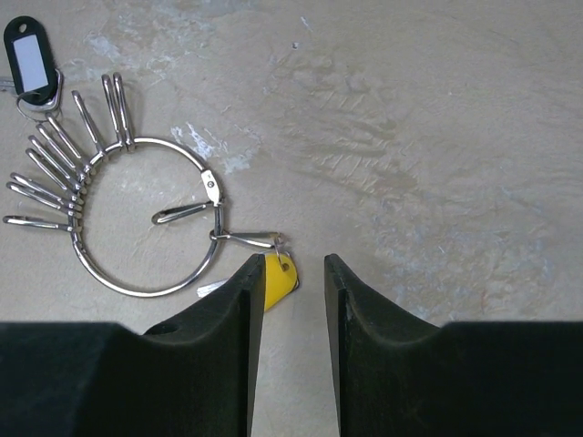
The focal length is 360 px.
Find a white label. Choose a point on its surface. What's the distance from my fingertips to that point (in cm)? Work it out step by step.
Where the fingertips would meet: pixel (294, 261), depth ≈ 15.0 cm
White label: pixel (29, 58), depth ≈ 19.0 cm
Ahead = object depth - fingertip depth = 19.0 - 15.0 = 4.0 cm
Right of the fingertips ≈ -14.3 cm
Down from the fingertips ≈ -10.4 cm
Straight-line distance = sqrt(ahead^2 + right^2 + down^2) = sqrt(4.0^2 + (-14.3)^2 + (-10.4)^2) = 18.1 cm
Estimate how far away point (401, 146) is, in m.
0.18
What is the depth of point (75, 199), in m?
0.19
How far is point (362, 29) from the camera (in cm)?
18.0
